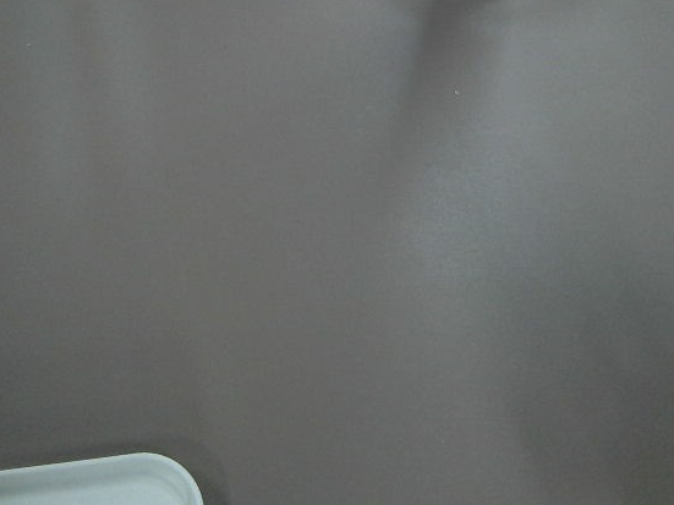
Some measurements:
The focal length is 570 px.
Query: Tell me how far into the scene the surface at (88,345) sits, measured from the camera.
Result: 33.8 centimetres.
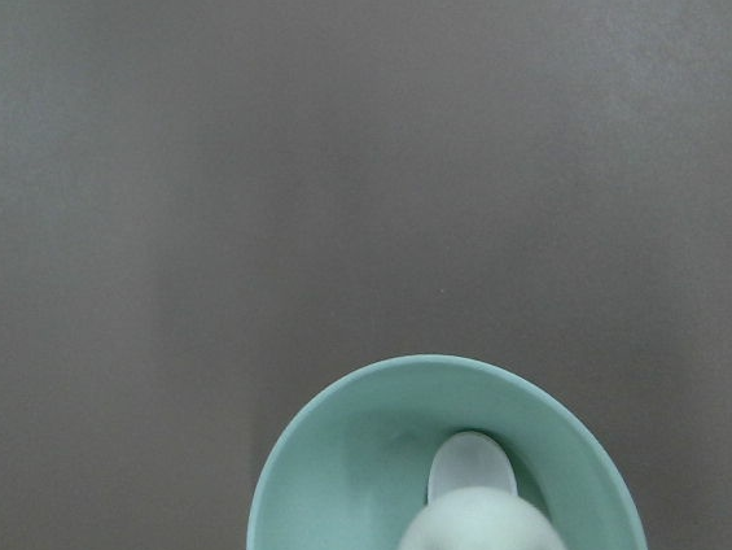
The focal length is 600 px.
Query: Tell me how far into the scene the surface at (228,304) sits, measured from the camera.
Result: 30.1 centimetres.
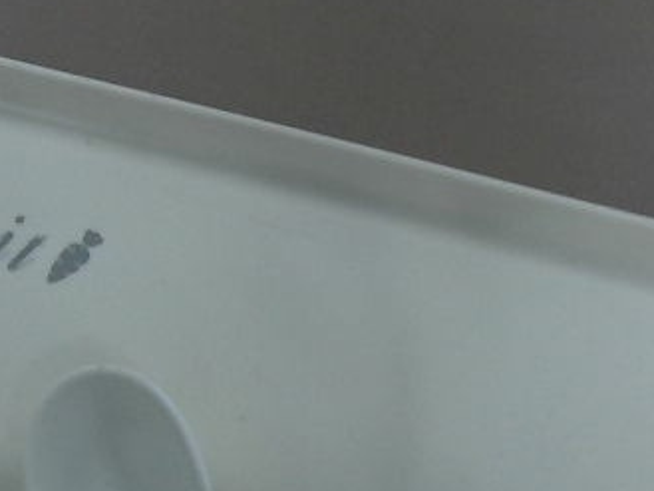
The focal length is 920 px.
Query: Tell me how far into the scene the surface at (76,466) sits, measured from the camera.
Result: 20.4 centimetres.
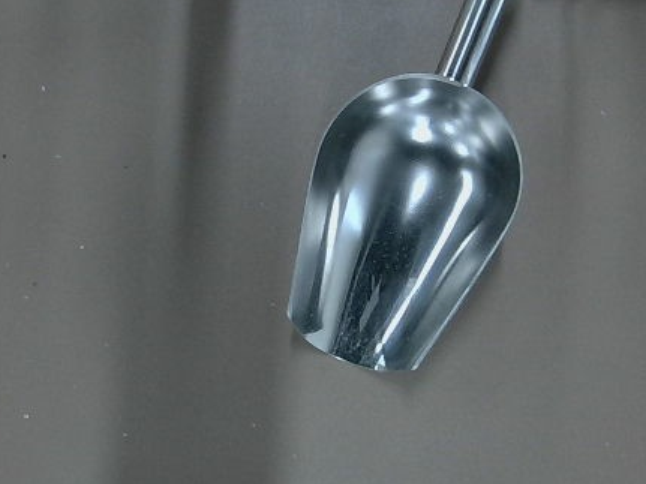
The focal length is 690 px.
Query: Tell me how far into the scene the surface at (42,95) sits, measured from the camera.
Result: 37.6 centimetres.
